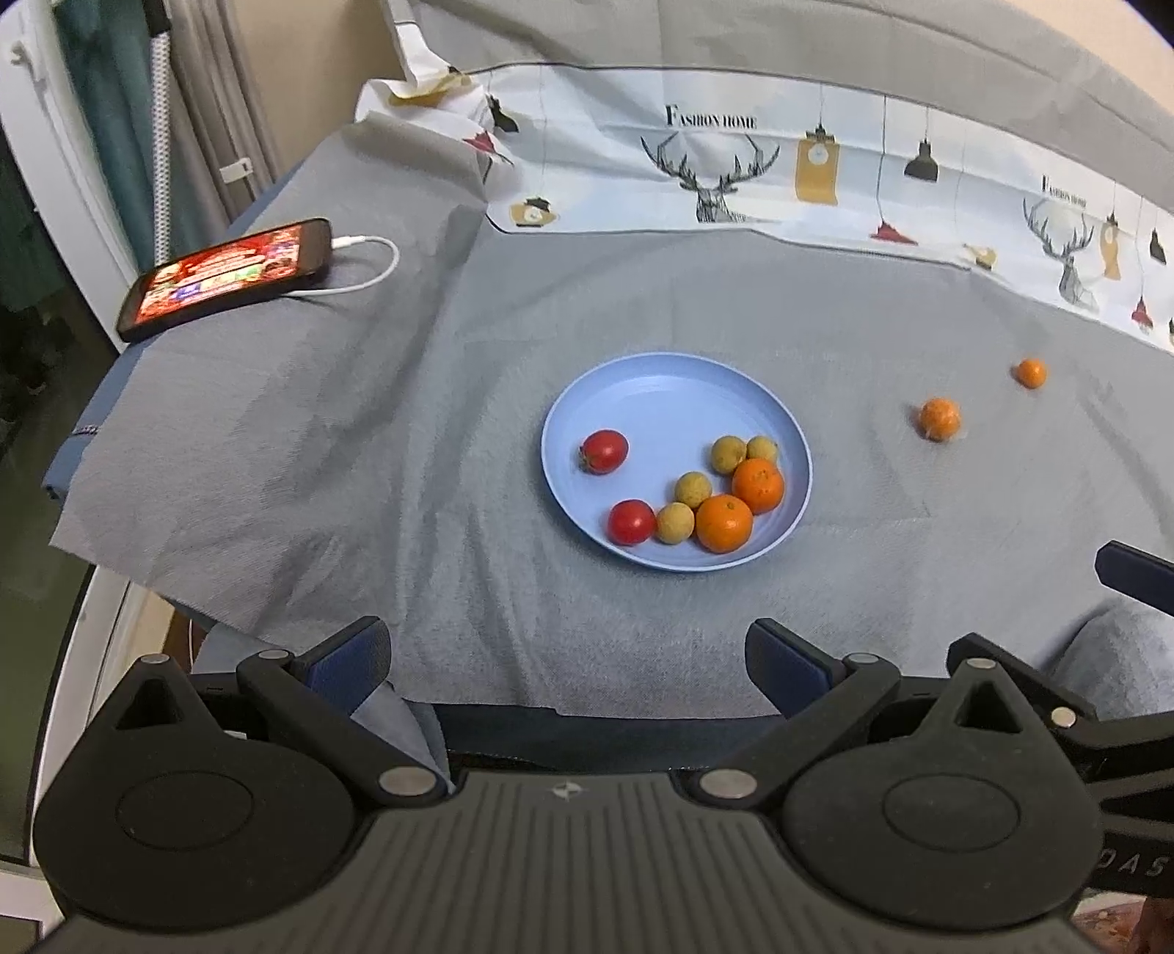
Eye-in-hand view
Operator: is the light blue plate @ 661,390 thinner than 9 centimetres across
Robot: No.
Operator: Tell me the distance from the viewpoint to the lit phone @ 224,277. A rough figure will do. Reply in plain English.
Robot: The lit phone @ 224,277 appears at a camera distance of 29 centimetres.
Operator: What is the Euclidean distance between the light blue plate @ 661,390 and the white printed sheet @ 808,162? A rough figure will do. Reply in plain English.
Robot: The vector from the light blue plate @ 661,390 to the white printed sheet @ 808,162 has a length of 47 centimetres.
